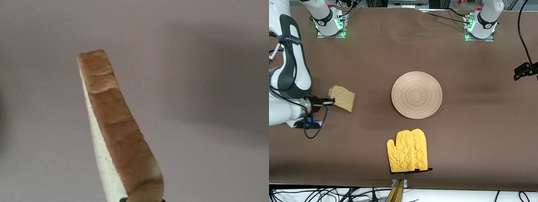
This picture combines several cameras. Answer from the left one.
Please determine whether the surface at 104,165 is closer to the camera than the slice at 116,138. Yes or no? no
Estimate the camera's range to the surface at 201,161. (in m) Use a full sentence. The surface at 201,161 lies at roughly 0.415 metres from the camera.
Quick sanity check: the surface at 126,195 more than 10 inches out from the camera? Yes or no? no
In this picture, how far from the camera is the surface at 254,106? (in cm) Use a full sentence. The surface at 254,106 is at a depth of 35.4 centimetres.
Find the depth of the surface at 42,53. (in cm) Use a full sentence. The camera sees the surface at 42,53 at a depth of 39.7 centimetres.
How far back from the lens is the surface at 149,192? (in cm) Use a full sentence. The surface at 149,192 is at a depth of 13.5 centimetres.
